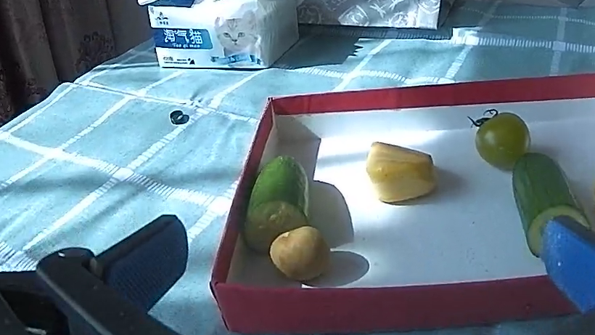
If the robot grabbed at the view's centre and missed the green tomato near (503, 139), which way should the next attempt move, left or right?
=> right
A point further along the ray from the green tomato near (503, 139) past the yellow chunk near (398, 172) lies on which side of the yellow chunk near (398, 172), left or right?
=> left
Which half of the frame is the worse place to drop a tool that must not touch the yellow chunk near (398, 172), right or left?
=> right
